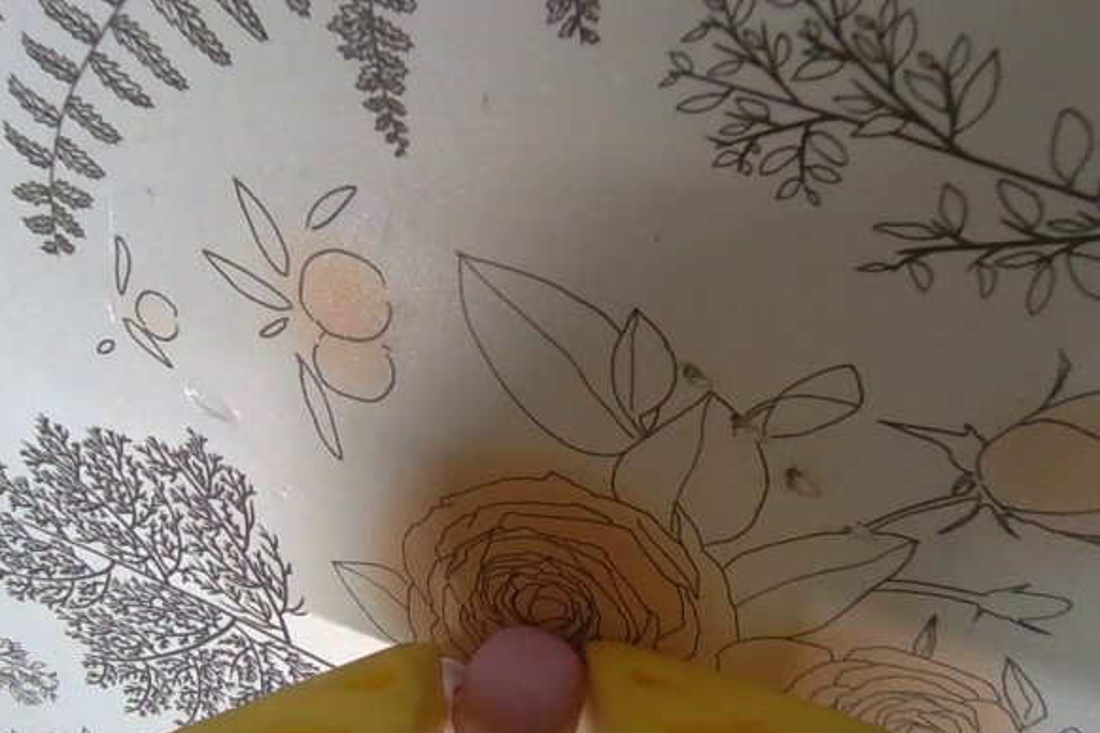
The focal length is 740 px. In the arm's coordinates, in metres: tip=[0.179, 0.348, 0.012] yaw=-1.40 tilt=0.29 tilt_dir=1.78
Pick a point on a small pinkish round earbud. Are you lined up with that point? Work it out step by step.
Small pinkish round earbud: at (522, 703)
Spot straight below the gripper: (510, 673)
Gap right in the picture: about 0.004 m
Gap up in the picture: about 0.003 m
Picture right, in the arm's axes = (cos(yaw), sin(yaw)) = (cos(-1.40), sin(-1.40)) = (0.170, -0.985)
Picture up, in the arm's axes = (-sin(yaw), cos(yaw)) = (0.985, 0.170)
Move = gap right * picture right + gap up * picture up = 0.004 * (0.170, -0.985) + 0.003 * (0.985, 0.170) = (0.004, -0.003) m
Goal = tip + move = (0.179, 0.348) + (0.004, -0.003) = (0.183, 0.345) m
Length of the move = sqrt(0.004^2 + (-0.003)^2) = 0.005 m
Lined up (within 0.02 m)? 0.005 < 0.02, so yes
